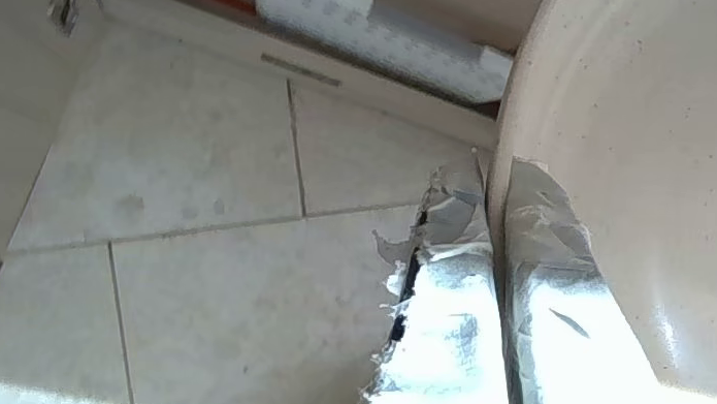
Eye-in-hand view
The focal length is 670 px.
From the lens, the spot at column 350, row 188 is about 27.1 in away.
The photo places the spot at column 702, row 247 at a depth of 5.7 in.
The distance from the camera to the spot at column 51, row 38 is 18.8 in.
